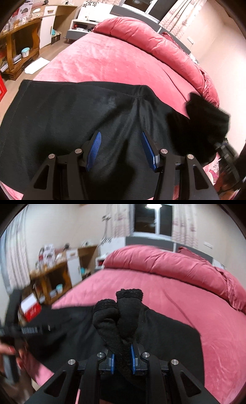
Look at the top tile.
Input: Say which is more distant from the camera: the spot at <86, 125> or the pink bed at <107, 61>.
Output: The pink bed at <107, 61> is further.
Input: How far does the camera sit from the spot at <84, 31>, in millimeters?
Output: Maybe 1042 millimeters.
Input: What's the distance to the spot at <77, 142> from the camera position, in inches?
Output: It's roughly 4.4 inches from the lens.
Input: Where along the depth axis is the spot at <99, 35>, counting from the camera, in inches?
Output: Approximately 18.6 inches.
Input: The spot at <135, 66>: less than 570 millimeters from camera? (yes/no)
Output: yes
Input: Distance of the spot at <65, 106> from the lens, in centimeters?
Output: Roughly 12.7 centimeters.
